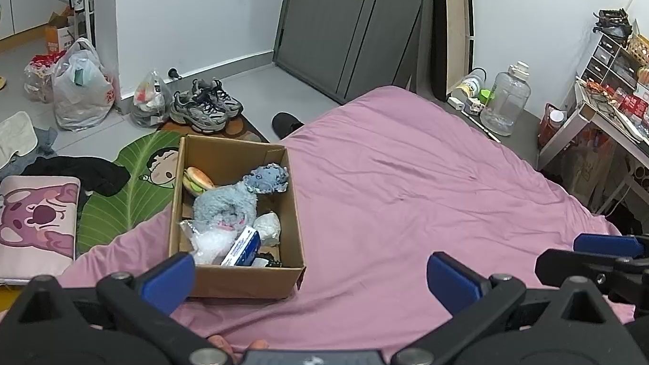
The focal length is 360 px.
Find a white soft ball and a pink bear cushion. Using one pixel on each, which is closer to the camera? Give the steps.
White soft ball: pixel (268, 227), depth: about 48.3 cm
Pink bear cushion: pixel (34, 222), depth: about 76.1 cm
Comparison: 48.3 < 76.1
Closer to the camera: white soft ball
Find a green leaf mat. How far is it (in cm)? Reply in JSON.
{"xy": [127, 191], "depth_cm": 105.8}
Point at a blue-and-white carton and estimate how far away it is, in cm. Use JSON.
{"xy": [243, 246], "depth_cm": 41.9}
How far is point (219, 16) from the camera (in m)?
1.476
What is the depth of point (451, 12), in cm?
104.0
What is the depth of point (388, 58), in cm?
151.0
